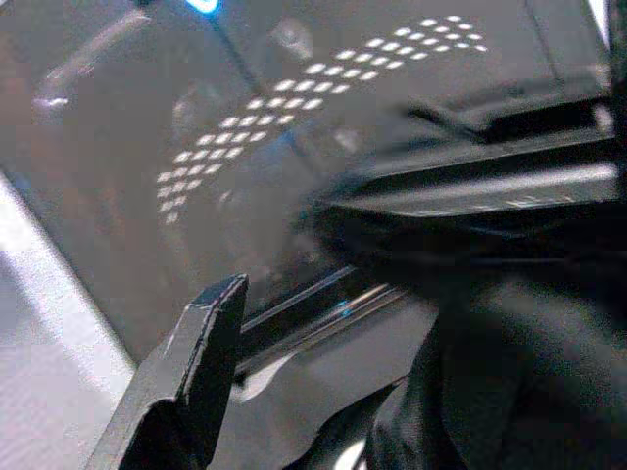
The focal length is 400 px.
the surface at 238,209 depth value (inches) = 11.8
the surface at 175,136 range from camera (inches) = 11.1
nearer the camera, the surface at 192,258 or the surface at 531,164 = surface at 531,164
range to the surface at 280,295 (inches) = 12.6
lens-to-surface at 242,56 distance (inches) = 10.8
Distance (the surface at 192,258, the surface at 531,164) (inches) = 10.5
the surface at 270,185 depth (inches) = 11.8
